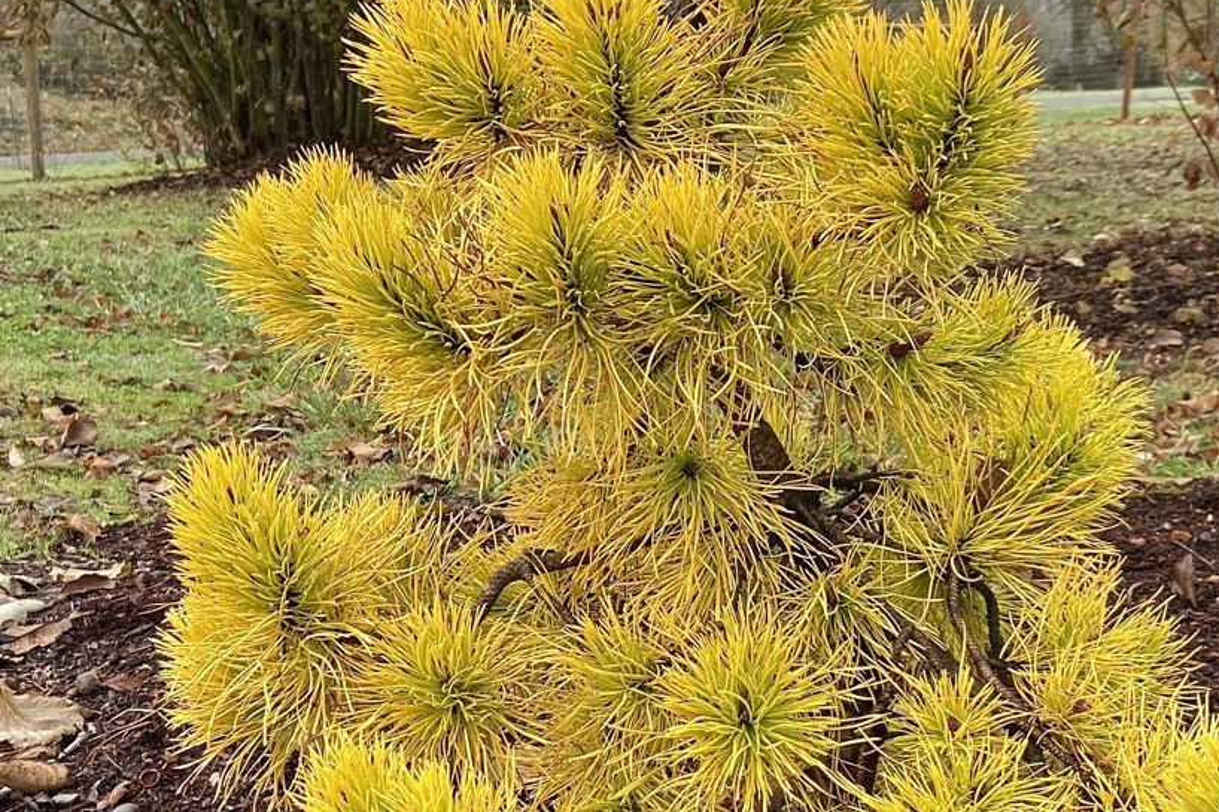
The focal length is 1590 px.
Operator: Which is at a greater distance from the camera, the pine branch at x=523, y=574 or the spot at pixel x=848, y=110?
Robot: The pine branch at x=523, y=574
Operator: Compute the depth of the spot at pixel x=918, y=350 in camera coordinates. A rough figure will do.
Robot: Roughly 90 centimeters
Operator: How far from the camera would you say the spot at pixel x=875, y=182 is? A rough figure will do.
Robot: Roughly 84 centimeters
